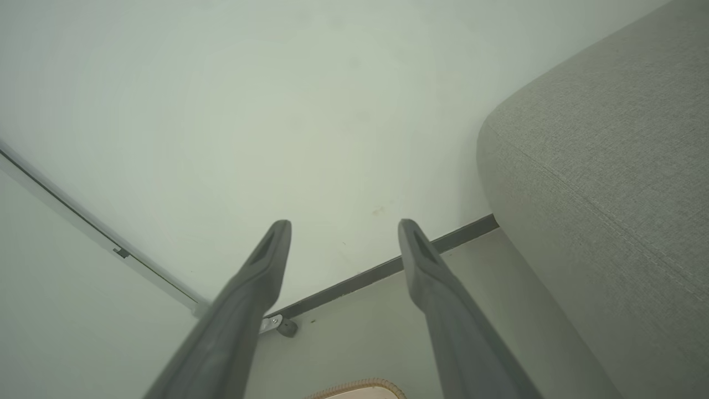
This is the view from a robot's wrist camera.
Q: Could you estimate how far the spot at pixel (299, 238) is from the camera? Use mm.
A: 687 mm.
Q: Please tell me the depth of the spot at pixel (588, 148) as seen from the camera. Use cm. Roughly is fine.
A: 26 cm.
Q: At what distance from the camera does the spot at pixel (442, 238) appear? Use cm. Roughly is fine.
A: 68 cm.
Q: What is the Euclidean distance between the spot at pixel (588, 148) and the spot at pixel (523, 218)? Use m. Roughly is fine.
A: 0.12 m.
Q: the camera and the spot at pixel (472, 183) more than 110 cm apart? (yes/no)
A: No.
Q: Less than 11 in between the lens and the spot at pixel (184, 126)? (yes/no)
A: No.
